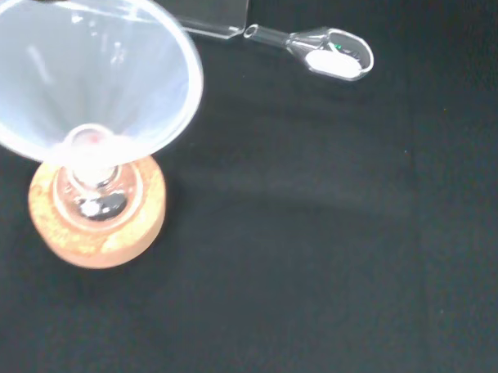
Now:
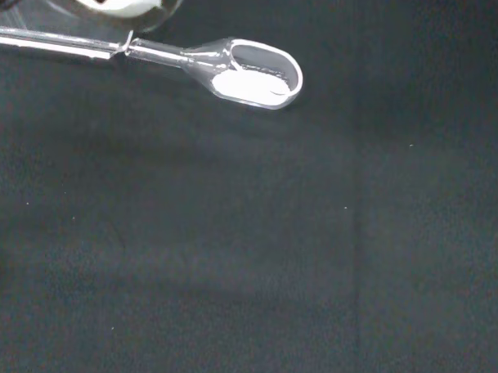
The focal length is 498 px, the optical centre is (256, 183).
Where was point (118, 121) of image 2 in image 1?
[242, 87]
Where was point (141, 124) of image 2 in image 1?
[259, 90]
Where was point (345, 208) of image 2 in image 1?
[404, 152]
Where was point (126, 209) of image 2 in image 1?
[258, 150]
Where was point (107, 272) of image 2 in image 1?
[253, 192]
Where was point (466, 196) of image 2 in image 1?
[482, 146]
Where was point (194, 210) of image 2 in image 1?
[304, 152]
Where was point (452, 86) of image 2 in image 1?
[470, 68]
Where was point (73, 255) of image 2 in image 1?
[229, 180]
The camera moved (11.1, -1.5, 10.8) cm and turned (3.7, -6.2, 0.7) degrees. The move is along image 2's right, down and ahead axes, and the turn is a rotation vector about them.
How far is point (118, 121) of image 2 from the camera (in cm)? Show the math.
In image 1: (242, 87)
Lens distortion: small
With the camera's turn undone = (242, 87) rotated by (-3.7, 6.2, -0.7) degrees = (295, 120)
Disparity in x = 295 − 118 = 177 px
Pixels from centre = 295 − 256 = 39 px
Depth = (focal length × move right − pixels from centre × move ahead) ÷ disparity = (498 × 11.1 − 39 × 10.8) ÷ 177 = (5527.8 − 421.2) ÷ 177 = 5106.6 ÷ 177 = 28.9 cm
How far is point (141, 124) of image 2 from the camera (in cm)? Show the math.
In image 1: (259, 90)
Lens distortion: small
With the camera's turn undone = (259, 90) rotated by (-3.7, 6.2, -0.7) degrees = (312, 122)
Disparity in x = 312 − 141 = 171 px
Pixels from centre = 312 − 256 = 56 px
Depth = (focal length × move right − pixels from centre × move ahead) ÷ disparity = (498 × 11.1 − 56 × 10.8) ÷ 171 = (5527.8 − 604.8) ÷ 171 = 4923 ÷ 171 = 28.8 cm
